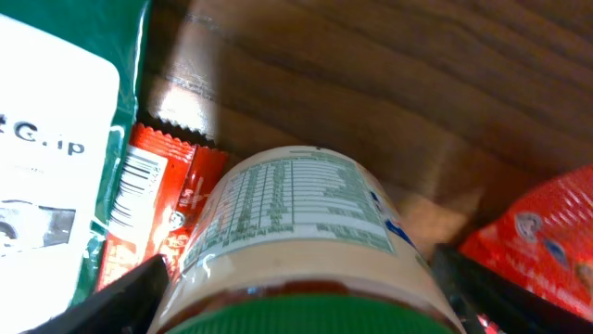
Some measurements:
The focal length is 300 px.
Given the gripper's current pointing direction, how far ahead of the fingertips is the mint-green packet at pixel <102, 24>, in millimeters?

7 mm along the approach axis.

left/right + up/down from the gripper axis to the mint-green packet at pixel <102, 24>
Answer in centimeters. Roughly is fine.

Move 5 cm left and 7 cm up.

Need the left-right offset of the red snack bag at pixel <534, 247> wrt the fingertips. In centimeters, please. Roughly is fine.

Estimate: 7 cm right.

